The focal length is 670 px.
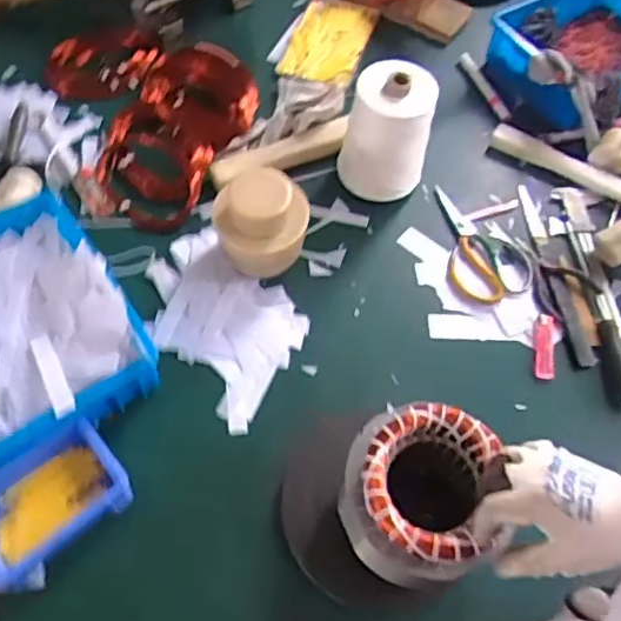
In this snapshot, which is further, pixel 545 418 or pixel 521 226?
pixel 521 226

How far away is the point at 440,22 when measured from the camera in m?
1.172

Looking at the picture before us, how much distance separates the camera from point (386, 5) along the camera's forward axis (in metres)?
1.101

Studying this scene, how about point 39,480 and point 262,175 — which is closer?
point 39,480

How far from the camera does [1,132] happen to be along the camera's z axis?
3.075 feet

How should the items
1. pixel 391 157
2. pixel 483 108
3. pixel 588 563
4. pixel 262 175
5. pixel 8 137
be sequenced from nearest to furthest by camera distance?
pixel 588 563 < pixel 262 175 < pixel 391 157 < pixel 8 137 < pixel 483 108

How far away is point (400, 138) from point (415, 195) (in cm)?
13.0

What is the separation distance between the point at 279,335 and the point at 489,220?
1.118 ft

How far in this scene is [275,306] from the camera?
2.723ft

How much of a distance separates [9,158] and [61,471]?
1.597ft

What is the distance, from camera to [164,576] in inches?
29.66

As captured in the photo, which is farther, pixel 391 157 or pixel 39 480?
pixel 391 157

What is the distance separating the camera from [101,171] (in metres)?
0.890

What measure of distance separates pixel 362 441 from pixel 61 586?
36.8 cm

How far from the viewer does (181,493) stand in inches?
30.48

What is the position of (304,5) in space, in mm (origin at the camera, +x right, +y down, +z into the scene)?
(-12, -550, 1172)

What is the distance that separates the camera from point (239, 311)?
812mm

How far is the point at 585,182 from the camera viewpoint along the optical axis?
3.137 feet

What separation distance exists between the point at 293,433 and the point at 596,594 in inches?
14.24

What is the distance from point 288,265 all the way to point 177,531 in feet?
1.119

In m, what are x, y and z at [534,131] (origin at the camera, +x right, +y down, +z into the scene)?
(0.335, -0.269, 1.000)

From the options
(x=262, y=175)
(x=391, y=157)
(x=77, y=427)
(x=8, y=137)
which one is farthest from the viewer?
(x=8, y=137)

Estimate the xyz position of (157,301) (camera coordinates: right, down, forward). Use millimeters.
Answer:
(-191, -11, 824)
